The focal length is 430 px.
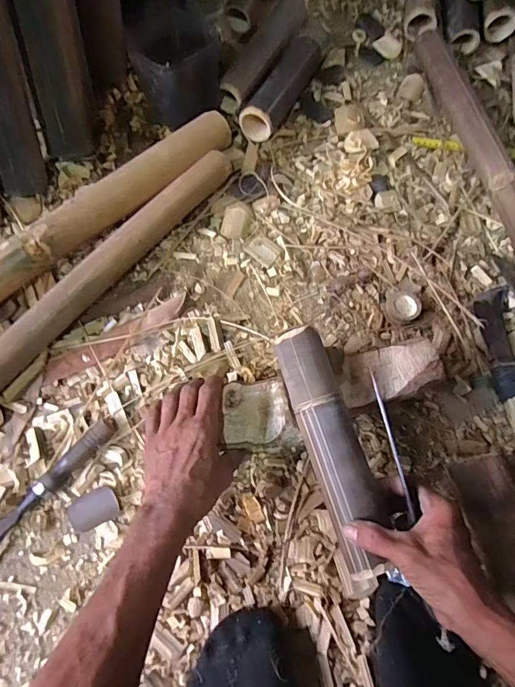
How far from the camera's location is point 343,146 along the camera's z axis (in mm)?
710

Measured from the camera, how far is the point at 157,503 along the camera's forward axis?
41.6 cm

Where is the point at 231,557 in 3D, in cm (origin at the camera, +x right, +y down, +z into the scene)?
(-3.0, 24.6, 49.5)

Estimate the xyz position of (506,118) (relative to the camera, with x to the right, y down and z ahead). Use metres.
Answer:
(0.429, -0.389, 0.745)

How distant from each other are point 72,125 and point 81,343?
32.9cm

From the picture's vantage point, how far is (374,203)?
672mm

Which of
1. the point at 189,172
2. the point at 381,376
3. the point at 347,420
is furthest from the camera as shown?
the point at 189,172

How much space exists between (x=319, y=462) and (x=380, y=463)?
12.5cm

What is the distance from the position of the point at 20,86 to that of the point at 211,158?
0.854 feet

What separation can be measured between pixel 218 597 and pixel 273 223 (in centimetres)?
50.1

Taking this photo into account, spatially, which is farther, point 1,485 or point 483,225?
point 483,225

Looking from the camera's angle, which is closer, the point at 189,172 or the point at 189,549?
the point at 189,549

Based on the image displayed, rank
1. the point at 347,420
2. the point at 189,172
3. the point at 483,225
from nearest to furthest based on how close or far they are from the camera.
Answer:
the point at 347,420 < the point at 189,172 < the point at 483,225

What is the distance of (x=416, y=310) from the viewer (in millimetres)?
597

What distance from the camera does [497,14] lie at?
0.764 m

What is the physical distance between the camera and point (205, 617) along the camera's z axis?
18.71 inches

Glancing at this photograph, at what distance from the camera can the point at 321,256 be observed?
640 millimetres

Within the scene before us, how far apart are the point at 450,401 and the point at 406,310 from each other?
0.135 meters

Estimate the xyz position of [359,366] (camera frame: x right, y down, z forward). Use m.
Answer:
(0.128, 0.029, 0.540)

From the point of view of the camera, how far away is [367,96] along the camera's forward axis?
2.471ft

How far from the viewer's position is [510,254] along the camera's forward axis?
651 mm

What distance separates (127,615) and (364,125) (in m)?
0.751

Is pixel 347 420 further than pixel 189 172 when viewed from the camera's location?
No
